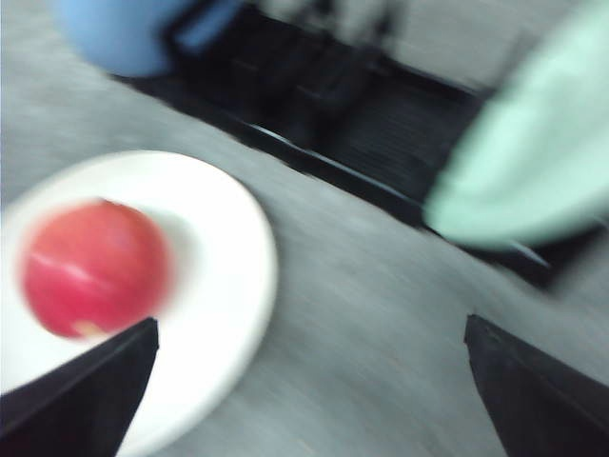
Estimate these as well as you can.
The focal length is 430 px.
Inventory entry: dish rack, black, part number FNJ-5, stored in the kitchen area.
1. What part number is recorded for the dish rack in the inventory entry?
FNJ-5
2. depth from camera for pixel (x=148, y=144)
around 0.344m
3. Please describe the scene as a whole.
The image is a blurred close view of a grey surface, with a round red object resting on a white plate at the left. A black rack stands behind it, with a pale green item at the right and a blue object at the upper left. Two dark gripper fingers extend into the view from the lower corners.
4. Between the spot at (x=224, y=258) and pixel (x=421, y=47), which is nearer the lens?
the spot at (x=224, y=258)
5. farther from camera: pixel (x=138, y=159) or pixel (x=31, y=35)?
pixel (x=31, y=35)
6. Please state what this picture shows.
The picture shows a blurry view of a grey surface holding a white plate with a round red object on it, a black rack, a pale green item and part of a blue object.
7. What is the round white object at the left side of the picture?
It is a plate.
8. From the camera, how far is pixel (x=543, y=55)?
around 0.249m
